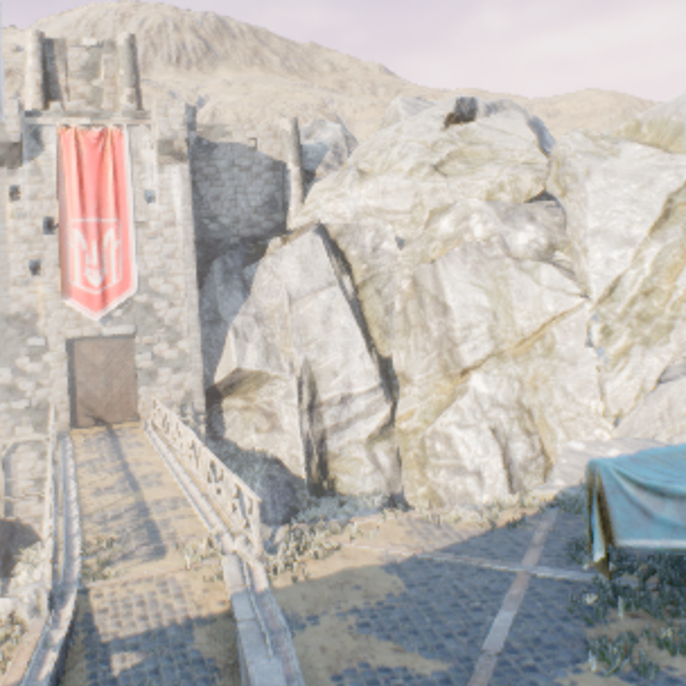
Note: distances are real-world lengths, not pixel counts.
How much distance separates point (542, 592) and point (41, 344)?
79.2 feet

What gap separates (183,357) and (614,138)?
2213 centimetres

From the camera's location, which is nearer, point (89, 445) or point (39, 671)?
point (39, 671)

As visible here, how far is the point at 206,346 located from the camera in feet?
116

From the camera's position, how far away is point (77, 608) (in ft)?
47.9

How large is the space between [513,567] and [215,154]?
27297mm

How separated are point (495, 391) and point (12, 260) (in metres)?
21.2

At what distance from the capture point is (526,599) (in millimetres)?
14137

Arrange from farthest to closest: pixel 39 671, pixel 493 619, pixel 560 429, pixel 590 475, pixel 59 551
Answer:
pixel 560 429 → pixel 59 551 → pixel 493 619 → pixel 39 671 → pixel 590 475

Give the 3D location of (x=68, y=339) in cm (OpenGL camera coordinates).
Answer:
(-1232, 31, -3185)

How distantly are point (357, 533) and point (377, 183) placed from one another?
2235 cm

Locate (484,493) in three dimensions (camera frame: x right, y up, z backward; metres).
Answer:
(5.13, -5.25, -29.11)

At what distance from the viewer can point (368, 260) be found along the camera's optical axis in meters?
36.2

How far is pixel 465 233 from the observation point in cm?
3319

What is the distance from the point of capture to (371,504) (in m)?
31.2

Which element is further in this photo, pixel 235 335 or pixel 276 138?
pixel 276 138

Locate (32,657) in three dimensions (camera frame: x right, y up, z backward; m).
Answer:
(-5.13, -5.00, -12.53)

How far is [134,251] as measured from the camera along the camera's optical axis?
3235cm

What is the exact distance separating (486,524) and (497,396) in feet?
41.8

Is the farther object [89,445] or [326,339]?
[326,339]

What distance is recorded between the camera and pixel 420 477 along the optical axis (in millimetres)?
32173

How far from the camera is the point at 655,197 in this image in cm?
2933

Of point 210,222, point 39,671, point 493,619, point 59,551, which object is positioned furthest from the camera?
point 210,222
